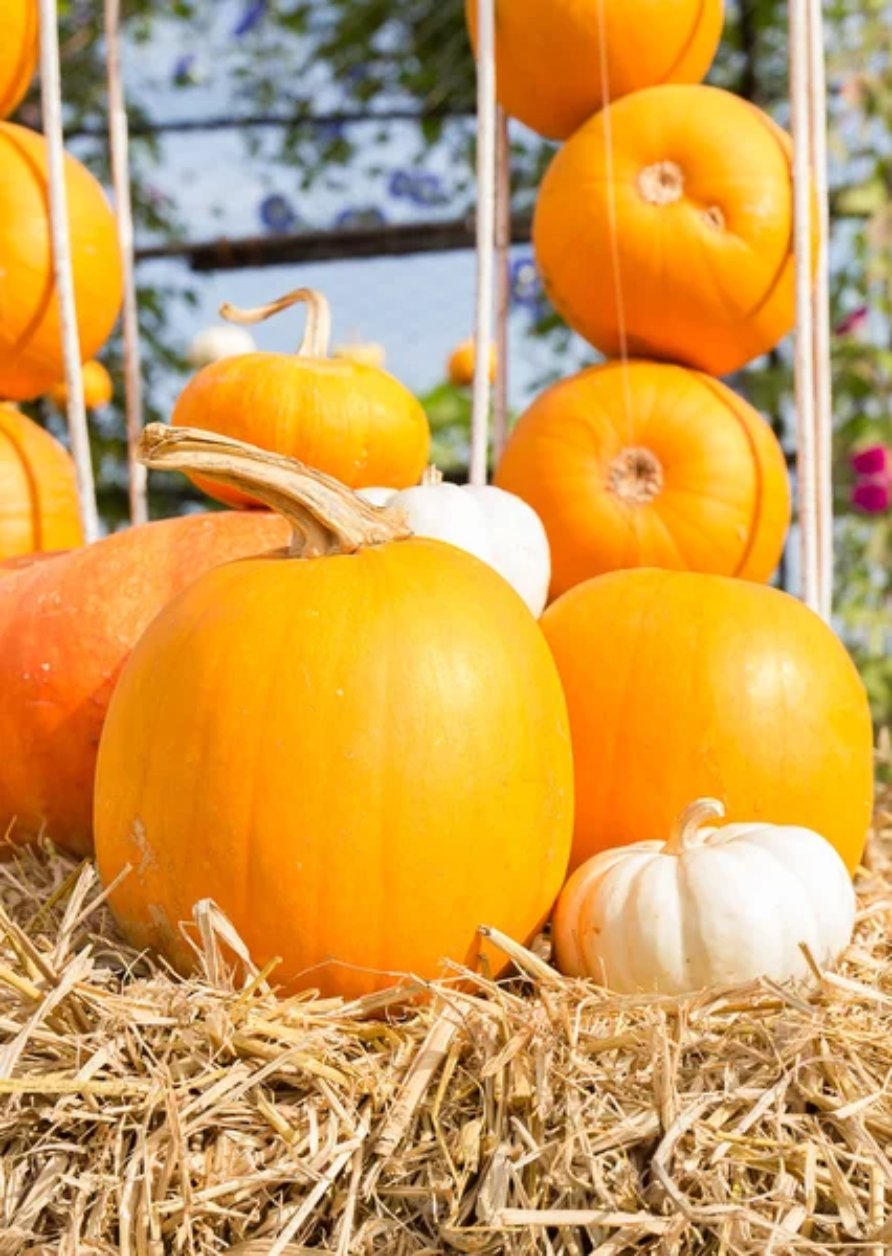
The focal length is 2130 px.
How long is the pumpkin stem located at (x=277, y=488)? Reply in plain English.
close to 13 cm
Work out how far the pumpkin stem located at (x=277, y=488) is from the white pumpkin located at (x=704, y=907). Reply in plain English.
28 cm
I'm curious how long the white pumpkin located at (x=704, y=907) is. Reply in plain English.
I make the white pumpkin located at (x=704, y=907) about 14 cm.
